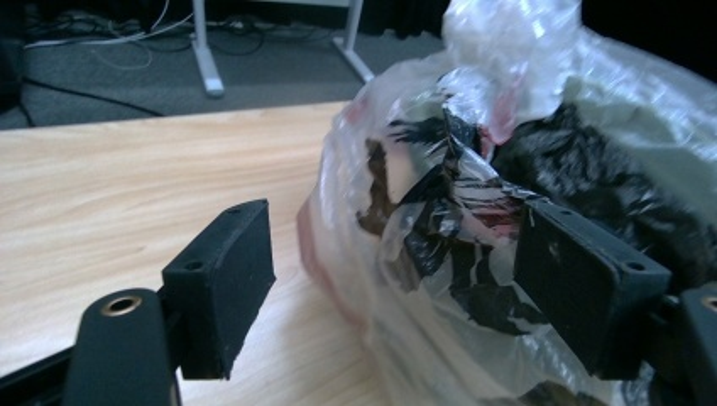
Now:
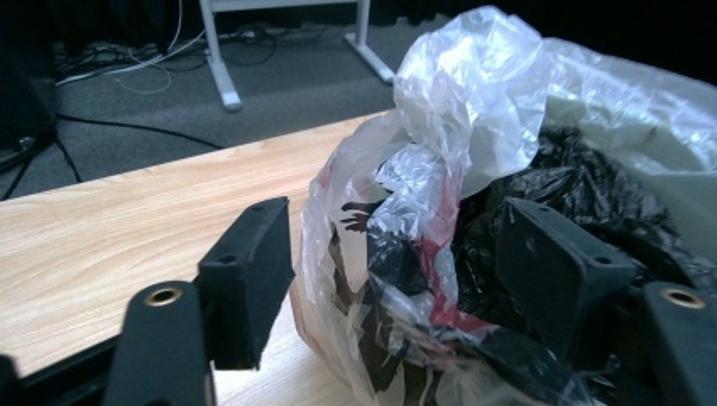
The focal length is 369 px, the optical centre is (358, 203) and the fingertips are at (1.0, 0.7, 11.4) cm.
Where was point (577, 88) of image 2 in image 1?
[577, 66]
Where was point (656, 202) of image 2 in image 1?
[640, 167]
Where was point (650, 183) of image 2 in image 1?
[634, 152]
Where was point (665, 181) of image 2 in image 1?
[645, 152]
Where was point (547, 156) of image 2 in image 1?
[547, 124]
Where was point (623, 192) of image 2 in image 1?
[611, 159]
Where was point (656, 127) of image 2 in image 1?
[641, 106]
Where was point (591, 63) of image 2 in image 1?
[592, 44]
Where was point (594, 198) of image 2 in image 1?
[587, 163]
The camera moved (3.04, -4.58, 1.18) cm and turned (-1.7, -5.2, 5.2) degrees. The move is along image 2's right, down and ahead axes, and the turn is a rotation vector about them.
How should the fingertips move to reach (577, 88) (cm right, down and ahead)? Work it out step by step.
Same point in image 1: (577, 66)
Lens distortion: small
Corrected for the turn = (577, 66) rotated by (1.7, 5.2, -5.2) degrees = (613, 22)
Shift in y = 22 − 88 = -66 px
Pixels from centre = 22 − 203 = -181 px
Depth = (focal length × move down − pixels from centre × move ahead) ÷ shift = (369 × (-4.58) − (-181) × 1.18) ÷ (-66) = (-1690.02 − (-213.58)) ÷ (-66) = -1476.44 ÷ (-66) = 22.4 cm
Right of the camera = (x − centre x) × depth ÷ focal length = (577 − 358) × 22.4 ÷ 369 = 13.3 cm
Down from the camera = (y − centre y) × depth ÷ focal length = (88 − 203) × 22.4 ÷ 369 = -7.0 cm
Offset = (right, down, depth) − fingertips = (13.3, -7.0, 22.4) − (1.0, 0.7, 11.4) = (12.3, -7.7, 11.0) cm
Is that point where the fingertips would close? no
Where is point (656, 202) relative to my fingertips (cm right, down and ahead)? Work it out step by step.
Same point in image 1: (640, 167)
Lens distortion: small
Corrected for the turn = (640, 167) rotated by (1.7, 5.2, -5.2) degrees = (693, 123)
Shift in y = 123 − 202 = -79 px
Pixels from centre = 123 − 203 = -80 px
Depth = (focal length × move down − pixels from centre × move ahead) ÷ shift = (369 × (-4.58) − (-80) × 1.18) ÷ (-79) = (-1690.02 − (-94.4)) ÷ (-79) = -1595.62 ÷ (-79) = 20.2 cm
Right of the camera ≈ 16.5 cm
Down from the camera ≈ -0.1 cm
Offset = (right, down, depth) − fingertips = (16.5, -0.1, 20.2) − (1.0, 0.7, 11.4) = (15.5, -0.8, 8.8) cm
Is that point where the fingertips would close? no
